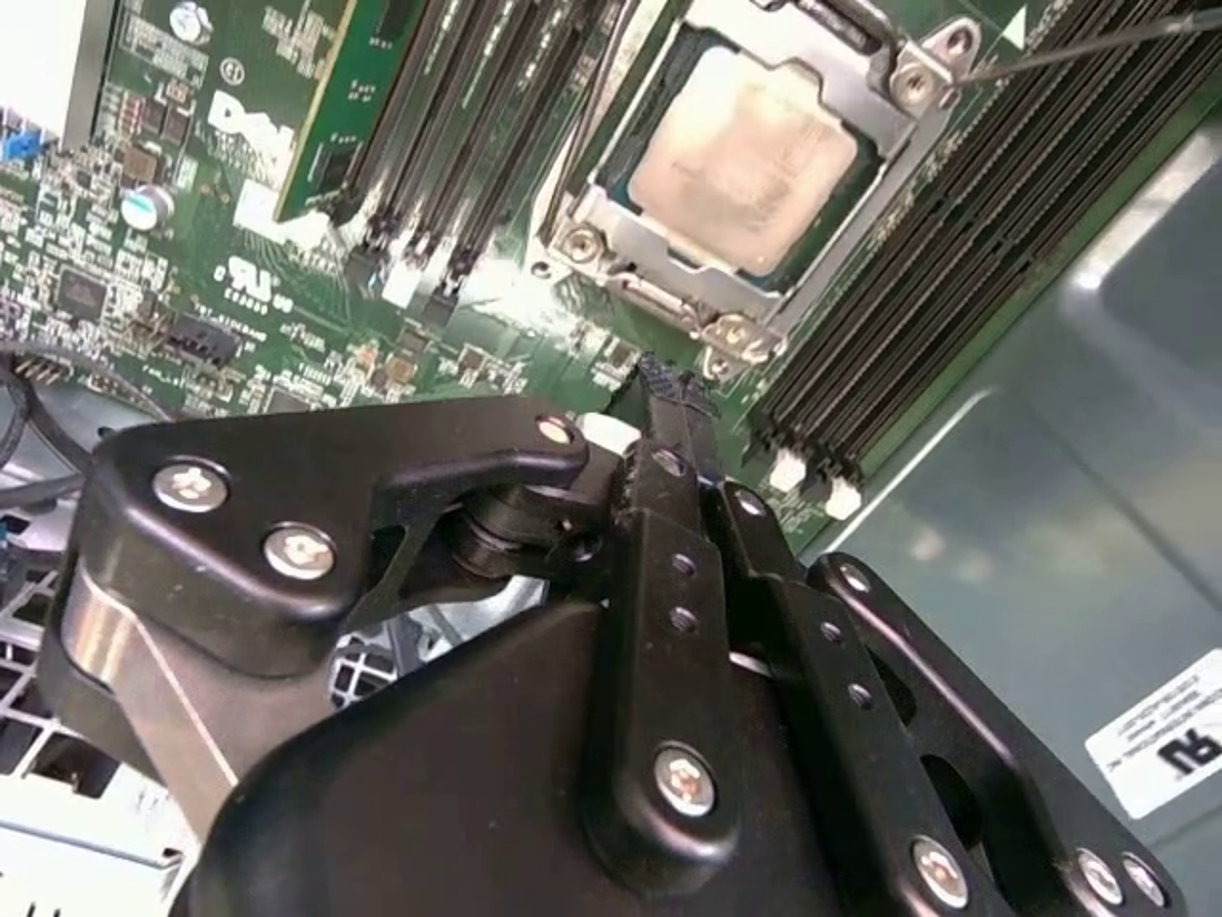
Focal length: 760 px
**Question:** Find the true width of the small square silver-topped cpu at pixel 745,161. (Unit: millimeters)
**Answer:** Around 43 millimeters.

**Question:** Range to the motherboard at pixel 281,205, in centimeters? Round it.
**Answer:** Around 15 centimeters.

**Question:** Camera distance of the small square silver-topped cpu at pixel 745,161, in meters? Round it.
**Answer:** Around 0.17 meters.

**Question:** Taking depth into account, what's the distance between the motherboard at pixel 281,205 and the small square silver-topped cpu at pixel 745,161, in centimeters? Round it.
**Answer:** Around 10 centimeters.

